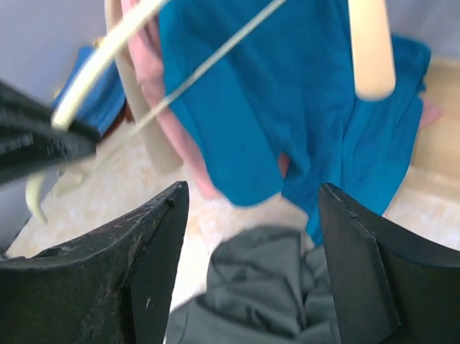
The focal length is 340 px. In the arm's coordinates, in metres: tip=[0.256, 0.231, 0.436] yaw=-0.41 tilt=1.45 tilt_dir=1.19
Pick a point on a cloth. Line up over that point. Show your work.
Cloth: pixel (268, 296)
Where the gripper would land: (325, 304)
Gap right in the picture ≈ -0.076 m
Gap up in the picture ≈ 0.006 m
Picture right, in the arm's axes = (cos(yaw), sin(yaw)) = (cos(-0.41), sin(-0.41)) = (0.917, -0.399)
Picture up, in the arm's axes = (-sin(yaw), cos(yaw)) = (0.399, 0.917)
Move = gap right * picture right + gap up * picture up = -0.076 * (0.917, -0.399) + 0.006 * (0.399, 0.917) = (-0.067, 0.036) m
Target = tip + move = (0.256, 0.231) + (-0.067, 0.036) = (0.189, 0.267) m
Distance to move = sqrt((-0.067)^2 + 0.036^2) = 0.076 m
Lined up already (within 0.02 m)? 0.076 >= 0.02, so no
